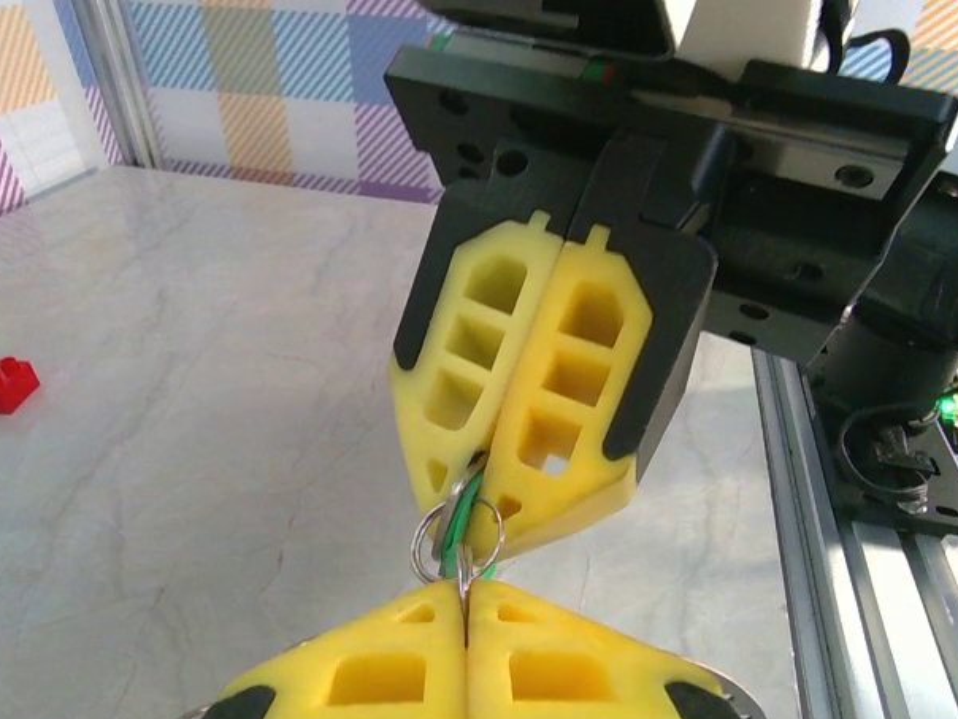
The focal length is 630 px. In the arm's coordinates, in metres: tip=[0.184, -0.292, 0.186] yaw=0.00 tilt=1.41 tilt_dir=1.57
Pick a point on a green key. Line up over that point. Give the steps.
Green key: pixel (463, 526)
Going straight down, the gripper lands: below the picture
Gap right in the picture ≈ 0.000 m
Gap up in the picture ≈ 0.023 m
Picture right, in the arm's axes = (cos(yaw), sin(yaw)) = (cos(0.00), sin(0.00)) = (1.000, 0.000)
Picture up, in the arm's axes = (-sin(yaw), cos(yaw)) = (0.000, 1.000)
Move = gap right × picture right + gap up × picture up = 0.000 × (1.000, 0.000) + 0.023 × (0.000, 1.000) = (0.000, 0.023) m
Goal = tip + move = (0.184, -0.292) + (0.000, 0.023) = (0.184, -0.269) m
Length of the move = √(0.000² + 0.023²) = 0.023 m
Lined up before the move (within 0.02 m)? 0.023 ≥ 0.02, so no
